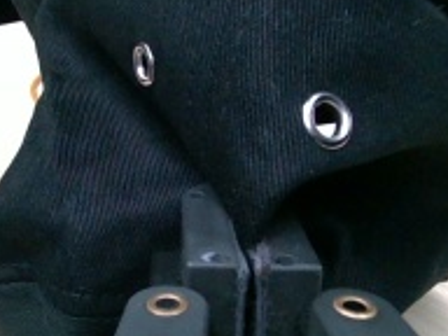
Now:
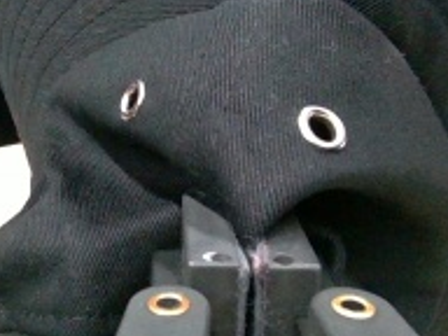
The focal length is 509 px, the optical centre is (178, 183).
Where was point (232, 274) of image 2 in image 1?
moved
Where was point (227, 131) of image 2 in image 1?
moved
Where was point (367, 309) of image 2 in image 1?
on the gripper
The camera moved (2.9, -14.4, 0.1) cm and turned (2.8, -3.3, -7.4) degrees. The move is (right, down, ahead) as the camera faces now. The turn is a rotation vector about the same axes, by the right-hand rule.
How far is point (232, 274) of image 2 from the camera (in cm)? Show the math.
In image 1: it moved, so can't triangulate
Depth by eye ≈ 7.8 cm
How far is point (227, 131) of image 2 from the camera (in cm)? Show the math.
In image 1: it moved, so can't triangulate
Depth by eye ≈ 8.4 cm
